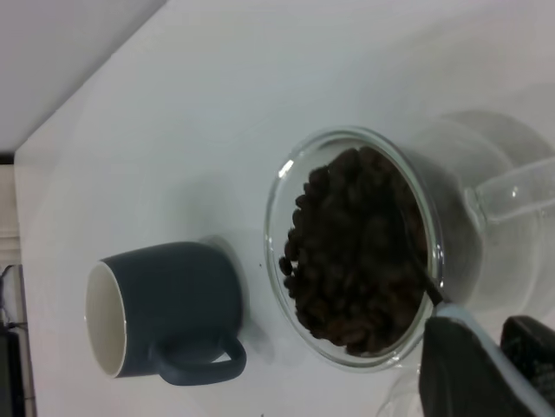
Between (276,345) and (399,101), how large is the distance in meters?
0.181

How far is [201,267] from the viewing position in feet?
1.202

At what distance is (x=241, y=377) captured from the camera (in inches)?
15.37

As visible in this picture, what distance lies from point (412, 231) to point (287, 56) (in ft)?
0.594

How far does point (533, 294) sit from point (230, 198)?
224 millimetres

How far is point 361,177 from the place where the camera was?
0.203 m

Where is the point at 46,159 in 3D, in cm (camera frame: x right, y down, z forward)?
(-32.0, -7.6, 75.1)

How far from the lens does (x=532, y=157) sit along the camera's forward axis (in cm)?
21.4

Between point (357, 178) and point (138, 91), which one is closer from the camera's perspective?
point (357, 178)

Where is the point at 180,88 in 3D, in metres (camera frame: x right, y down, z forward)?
(-0.076, -0.104, 0.438)

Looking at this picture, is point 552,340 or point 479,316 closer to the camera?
point 552,340

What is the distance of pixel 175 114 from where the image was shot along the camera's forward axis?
44.7 centimetres

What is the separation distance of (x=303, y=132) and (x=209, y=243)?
0.137 metres

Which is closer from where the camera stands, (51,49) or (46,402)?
(51,49)

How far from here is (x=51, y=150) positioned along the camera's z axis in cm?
73.0

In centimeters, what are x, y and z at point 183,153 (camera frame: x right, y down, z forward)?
(-7.5, -5.0, 44.0)

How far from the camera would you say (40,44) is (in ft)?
1.706

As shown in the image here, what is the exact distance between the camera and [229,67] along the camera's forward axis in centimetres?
38.1

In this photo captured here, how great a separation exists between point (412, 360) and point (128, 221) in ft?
1.152

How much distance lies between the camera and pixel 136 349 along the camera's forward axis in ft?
1.060

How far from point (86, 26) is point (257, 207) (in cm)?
26.8

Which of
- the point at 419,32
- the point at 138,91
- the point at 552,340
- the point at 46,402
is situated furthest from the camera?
the point at 46,402

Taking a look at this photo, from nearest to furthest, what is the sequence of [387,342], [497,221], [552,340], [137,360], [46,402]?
[552,340], [387,342], [497,221], [137,360], [46,402]
